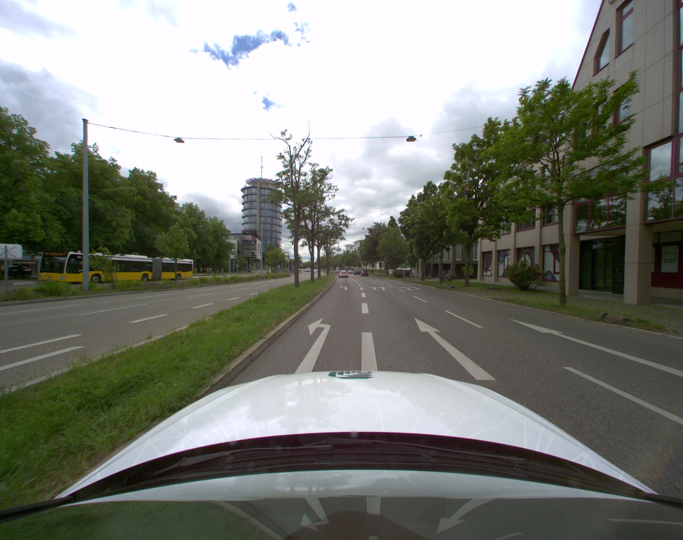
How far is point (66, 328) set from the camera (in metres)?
7.06

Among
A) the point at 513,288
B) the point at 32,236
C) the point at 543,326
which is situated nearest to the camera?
the point at 543,326

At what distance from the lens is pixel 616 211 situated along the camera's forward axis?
12550 mm

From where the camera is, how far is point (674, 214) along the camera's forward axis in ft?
33.3

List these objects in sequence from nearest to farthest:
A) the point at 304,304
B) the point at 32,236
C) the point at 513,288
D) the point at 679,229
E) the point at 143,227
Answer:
the point at 304,304 < the point at 679,229 < the point at 513,288 < the point at 32,236 < the point at 143,227

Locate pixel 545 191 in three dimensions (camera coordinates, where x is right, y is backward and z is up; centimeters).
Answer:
(850, -1091, 321)

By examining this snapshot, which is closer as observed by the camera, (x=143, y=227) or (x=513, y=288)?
(x=513, y=288)

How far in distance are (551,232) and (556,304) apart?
1463 cm

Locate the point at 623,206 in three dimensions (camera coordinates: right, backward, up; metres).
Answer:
(13.21, -12.23, 2.91)

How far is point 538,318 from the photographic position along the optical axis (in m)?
8.13

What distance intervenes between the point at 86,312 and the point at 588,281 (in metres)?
27.8

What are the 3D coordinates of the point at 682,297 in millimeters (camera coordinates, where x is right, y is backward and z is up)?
(16561, -12597, -1320)

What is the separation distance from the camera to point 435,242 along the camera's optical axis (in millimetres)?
31815

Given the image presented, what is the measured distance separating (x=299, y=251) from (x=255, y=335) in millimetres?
14449

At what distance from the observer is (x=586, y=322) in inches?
293

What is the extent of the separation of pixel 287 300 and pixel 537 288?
17856 millimetres

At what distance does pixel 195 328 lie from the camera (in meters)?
5.60

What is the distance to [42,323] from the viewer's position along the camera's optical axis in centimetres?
793

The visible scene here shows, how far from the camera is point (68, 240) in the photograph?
92.7 ft

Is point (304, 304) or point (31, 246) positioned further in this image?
point (31, 246)

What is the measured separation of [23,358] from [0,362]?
10.2 inches

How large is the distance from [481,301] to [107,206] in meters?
37.7
